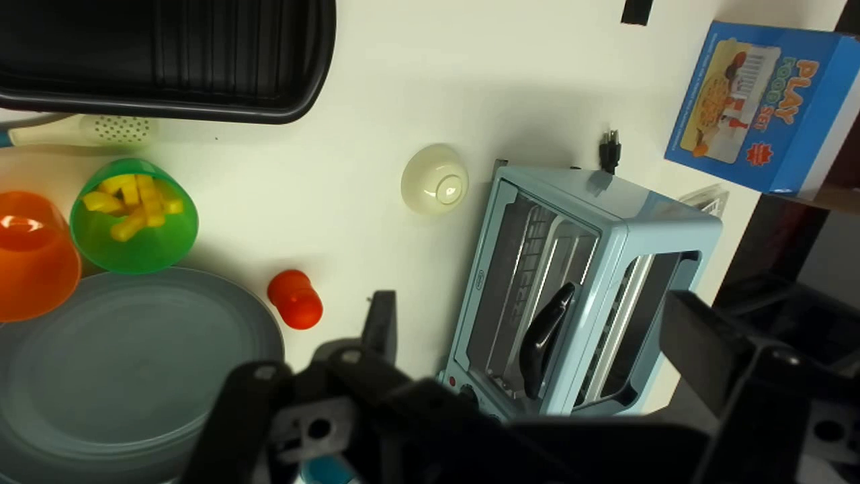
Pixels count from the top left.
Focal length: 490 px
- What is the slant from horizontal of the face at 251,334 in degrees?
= 33
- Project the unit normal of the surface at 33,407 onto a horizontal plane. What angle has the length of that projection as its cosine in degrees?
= 74
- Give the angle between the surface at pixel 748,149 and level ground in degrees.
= 87
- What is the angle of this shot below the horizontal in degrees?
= 49
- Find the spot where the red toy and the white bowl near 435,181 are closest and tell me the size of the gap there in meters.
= 0.132
